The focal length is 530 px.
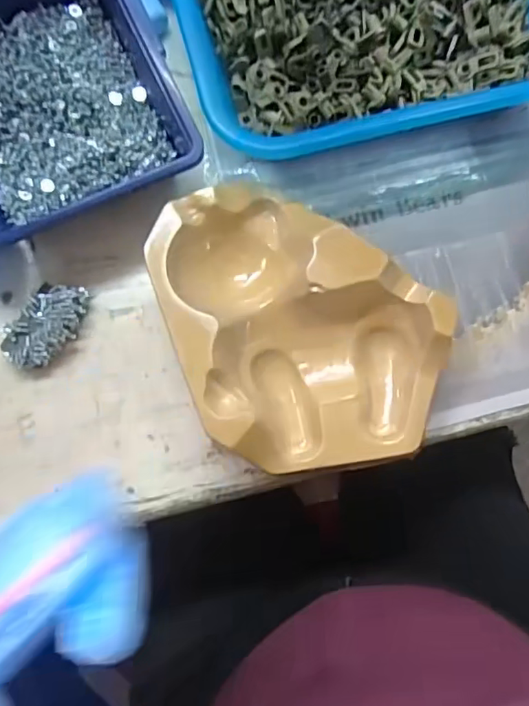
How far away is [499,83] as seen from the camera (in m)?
0.34

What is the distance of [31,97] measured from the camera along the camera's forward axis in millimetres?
362

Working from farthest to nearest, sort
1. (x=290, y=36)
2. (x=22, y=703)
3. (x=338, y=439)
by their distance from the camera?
(x=22, y=703), (x=290, y=36), (x=338, y=439)

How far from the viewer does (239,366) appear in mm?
320

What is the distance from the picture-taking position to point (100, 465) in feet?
1.15

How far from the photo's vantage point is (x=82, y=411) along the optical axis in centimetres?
35.6

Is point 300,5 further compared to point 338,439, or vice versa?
point 300,5

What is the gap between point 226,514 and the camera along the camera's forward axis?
0.42 meters

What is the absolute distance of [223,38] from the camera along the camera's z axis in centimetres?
35.4

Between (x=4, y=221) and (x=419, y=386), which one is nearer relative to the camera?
(x=419, y=386)

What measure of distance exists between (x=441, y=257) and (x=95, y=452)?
0.870 ft

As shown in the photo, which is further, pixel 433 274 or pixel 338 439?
pixel 433 274

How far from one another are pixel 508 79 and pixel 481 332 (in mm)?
168

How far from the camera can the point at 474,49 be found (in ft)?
1.14

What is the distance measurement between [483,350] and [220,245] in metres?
0.19

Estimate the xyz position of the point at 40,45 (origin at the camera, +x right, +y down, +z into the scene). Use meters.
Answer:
(-0.142, -0.197, 0.360)

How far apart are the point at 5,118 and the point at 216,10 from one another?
0.15 meters

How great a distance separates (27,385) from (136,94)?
20.1 centimetres

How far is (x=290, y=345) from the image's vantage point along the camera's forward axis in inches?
13.09

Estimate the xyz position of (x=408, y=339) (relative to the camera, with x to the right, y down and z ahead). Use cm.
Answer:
(9.1, -0.8, 32.5)

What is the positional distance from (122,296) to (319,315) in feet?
0.44

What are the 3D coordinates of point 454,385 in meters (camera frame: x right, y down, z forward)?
(0.130, 0.022, 0.351)

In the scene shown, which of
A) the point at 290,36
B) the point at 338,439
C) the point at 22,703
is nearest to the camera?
the point at 338,439
